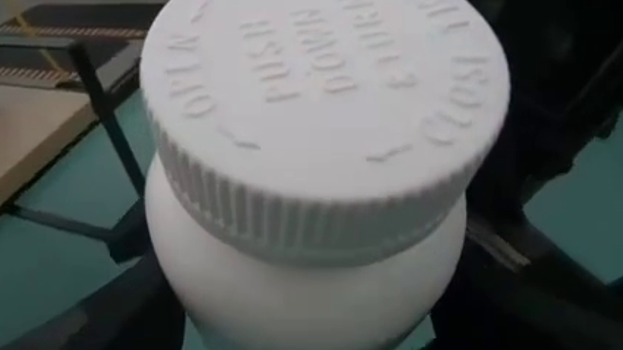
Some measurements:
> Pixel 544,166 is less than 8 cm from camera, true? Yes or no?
No.
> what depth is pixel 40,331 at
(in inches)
2.5 in.
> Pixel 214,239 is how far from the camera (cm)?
7.0 cm.
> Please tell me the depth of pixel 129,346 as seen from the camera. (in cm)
6.8 cm.
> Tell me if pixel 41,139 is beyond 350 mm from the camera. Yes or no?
No.
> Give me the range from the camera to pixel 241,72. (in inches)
2.4 in.
